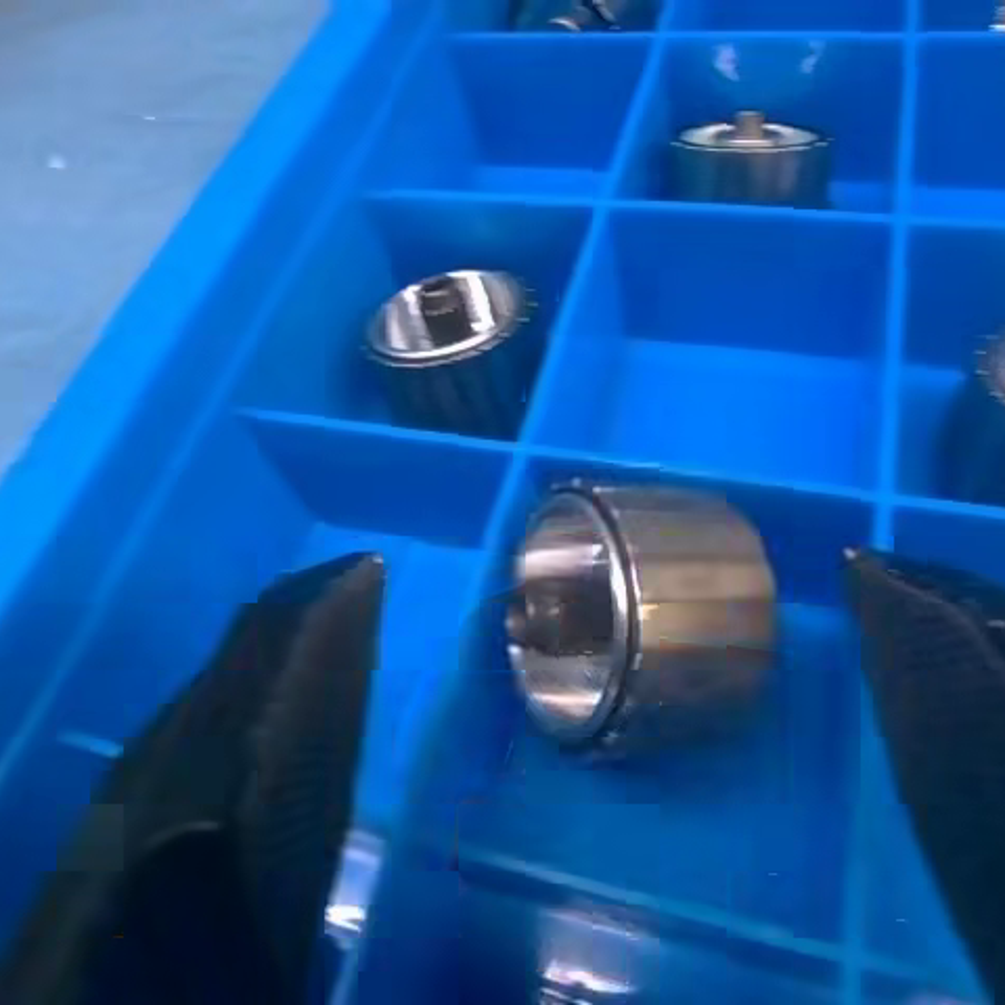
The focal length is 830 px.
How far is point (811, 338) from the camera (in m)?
0.166
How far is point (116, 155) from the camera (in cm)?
29.5
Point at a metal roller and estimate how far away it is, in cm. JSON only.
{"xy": [643, 601], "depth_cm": 10.8}
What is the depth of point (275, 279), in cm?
14.4
